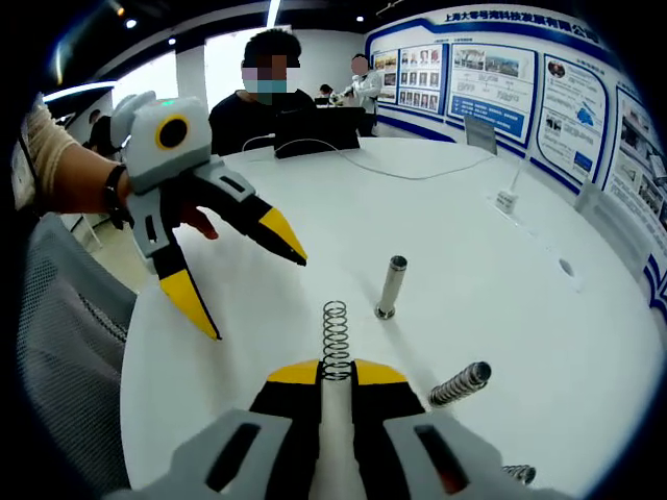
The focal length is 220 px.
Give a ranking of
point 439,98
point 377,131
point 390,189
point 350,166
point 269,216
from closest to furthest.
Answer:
1. point 269,216
2. point 390,189
3. point 350,166
4. point 439,98
5. point 377,131

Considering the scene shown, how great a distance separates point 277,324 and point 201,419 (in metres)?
0.101

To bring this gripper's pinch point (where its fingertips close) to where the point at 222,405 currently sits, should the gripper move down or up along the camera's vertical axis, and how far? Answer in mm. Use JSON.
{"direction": "down", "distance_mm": 41}

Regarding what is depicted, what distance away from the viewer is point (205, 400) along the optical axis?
112 millimetres

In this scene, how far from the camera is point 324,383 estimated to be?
132mm

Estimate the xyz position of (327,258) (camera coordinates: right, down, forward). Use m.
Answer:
(-0.010, 0.001, 0.224)

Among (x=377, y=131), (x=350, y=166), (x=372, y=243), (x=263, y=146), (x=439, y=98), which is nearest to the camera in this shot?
(x=372, y=243)

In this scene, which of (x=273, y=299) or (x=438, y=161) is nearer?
(x=273, y=299)

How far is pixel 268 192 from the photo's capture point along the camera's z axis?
0.345 meters

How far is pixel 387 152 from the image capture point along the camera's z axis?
1.733ft

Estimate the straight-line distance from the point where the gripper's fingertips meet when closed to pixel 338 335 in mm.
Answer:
34

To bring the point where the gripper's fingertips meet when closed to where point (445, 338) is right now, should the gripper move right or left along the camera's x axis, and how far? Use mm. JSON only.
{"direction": "right", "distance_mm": 83}

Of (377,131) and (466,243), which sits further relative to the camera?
(377,131)

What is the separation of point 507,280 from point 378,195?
0.736ft

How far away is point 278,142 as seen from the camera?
1.551ft

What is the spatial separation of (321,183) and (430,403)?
0.347 meters

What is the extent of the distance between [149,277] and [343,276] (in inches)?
9.32

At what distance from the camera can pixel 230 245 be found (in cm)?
23.9

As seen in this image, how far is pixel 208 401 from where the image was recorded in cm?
11.2

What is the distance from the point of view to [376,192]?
1.116 ft

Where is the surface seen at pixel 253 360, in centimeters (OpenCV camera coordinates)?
(-6.2, 7.6, 14.1)

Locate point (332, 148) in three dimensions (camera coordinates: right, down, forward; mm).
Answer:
(-12, -289, 530)

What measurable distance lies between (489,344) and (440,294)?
68 millimetres

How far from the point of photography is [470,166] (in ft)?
1.692

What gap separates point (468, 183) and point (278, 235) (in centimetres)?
44.0

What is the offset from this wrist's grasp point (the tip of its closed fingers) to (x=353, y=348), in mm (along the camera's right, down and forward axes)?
(8, 5, 27)
